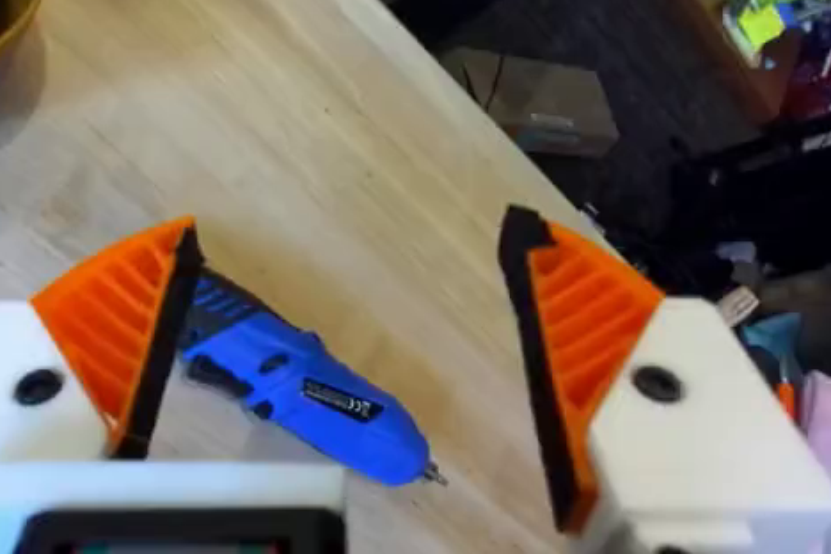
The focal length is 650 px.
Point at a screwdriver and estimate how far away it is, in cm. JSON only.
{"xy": [256, 357], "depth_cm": 33.6}
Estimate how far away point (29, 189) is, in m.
0.337
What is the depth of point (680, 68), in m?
2.674
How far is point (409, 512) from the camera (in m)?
0.399
